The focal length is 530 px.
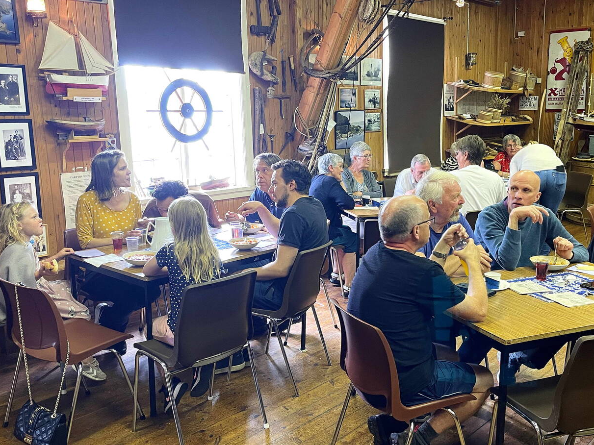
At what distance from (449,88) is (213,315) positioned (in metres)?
6.75

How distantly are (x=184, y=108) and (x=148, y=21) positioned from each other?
85 cm

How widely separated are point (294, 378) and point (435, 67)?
5.87m

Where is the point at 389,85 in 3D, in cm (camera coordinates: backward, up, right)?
(-721, 186, 125)

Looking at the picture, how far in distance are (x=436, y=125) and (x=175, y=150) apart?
14.1 ft

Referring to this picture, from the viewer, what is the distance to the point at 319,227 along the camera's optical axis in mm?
3214

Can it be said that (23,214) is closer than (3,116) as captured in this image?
Yes

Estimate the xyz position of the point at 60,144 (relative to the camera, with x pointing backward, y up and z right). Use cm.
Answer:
(-429, 63, -191)

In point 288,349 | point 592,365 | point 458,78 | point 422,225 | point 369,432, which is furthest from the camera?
point 458,78

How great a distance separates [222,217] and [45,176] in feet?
6.08

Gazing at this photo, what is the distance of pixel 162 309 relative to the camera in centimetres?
460

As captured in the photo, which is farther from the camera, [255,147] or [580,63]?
[580,63]

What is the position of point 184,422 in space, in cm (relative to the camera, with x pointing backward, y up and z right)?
(-285, -107, -60)

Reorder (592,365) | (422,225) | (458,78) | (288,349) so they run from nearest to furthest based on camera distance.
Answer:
(592,365)
(422,225)
(288,349)
(458,78)

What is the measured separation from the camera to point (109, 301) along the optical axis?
354 cm

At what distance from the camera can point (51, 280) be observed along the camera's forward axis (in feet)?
13.9

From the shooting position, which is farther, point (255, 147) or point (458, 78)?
point (458, 78)

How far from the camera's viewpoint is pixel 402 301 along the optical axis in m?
2.06

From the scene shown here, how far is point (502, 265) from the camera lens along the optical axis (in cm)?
290

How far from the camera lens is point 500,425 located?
2.19 m

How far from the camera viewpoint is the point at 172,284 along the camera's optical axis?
8.77 ft

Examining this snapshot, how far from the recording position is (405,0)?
6855mm

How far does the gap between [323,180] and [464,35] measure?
5049 mm
